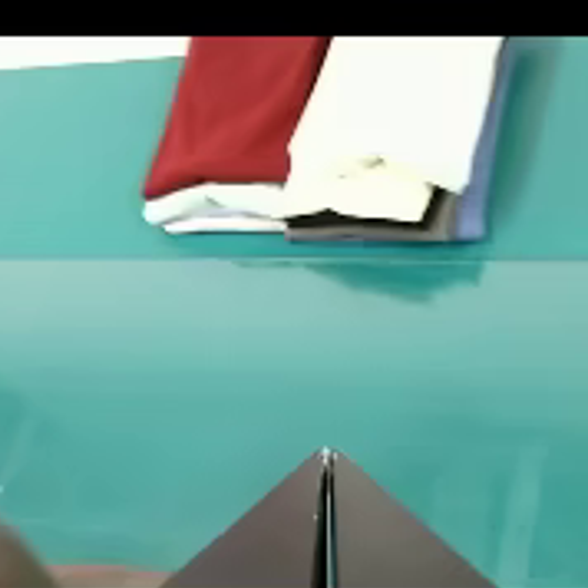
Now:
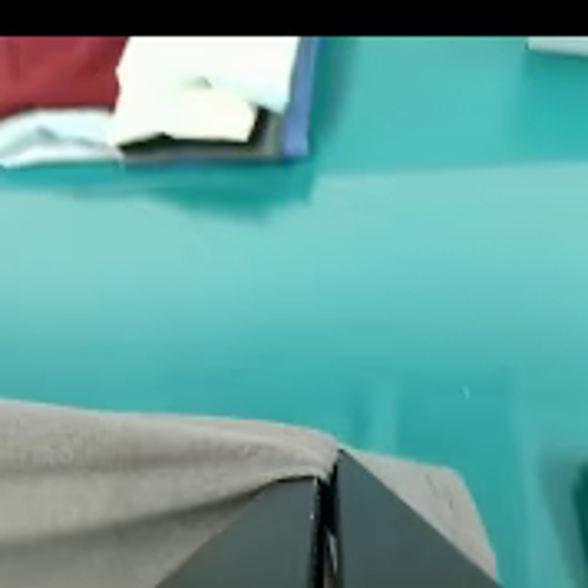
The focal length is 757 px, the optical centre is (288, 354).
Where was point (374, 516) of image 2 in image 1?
on the gripper
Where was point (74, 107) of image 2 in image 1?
[244, 178]
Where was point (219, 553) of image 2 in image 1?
on the gripper
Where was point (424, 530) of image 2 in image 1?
on the gripper
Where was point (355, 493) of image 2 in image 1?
on the gripper
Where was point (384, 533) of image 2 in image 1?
on the gripper
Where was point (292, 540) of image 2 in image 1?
on the gripper
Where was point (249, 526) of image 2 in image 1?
on the gripper
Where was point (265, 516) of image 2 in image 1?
on the gripper
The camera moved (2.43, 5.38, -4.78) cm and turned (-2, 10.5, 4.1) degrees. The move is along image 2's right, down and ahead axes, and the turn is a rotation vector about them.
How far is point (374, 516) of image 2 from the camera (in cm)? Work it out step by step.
Same point in image 1: it moves with the camera, so can't triangulate
Estimated depth ≈ 12.9 cm
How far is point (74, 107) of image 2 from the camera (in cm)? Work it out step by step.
Same point in image 1: (244, 178)
Lens distortion: small
With the camera's turn undone = (244, 178) rotated by (2, -10.5, -4.1) degrees = (87, 153)
Disparity in y = 153 - 107 = 46 px
Pixels from centre = 153 - 354 = -201 px
Depth = (focal length × move down - pixels from centre × move ahead) / disparity = (757 × 5.38 - (-201) × (-4.78)) / 46 = (4072.66 - 960.78) / 46 = 3111.88 / 46 = 67.6 cm
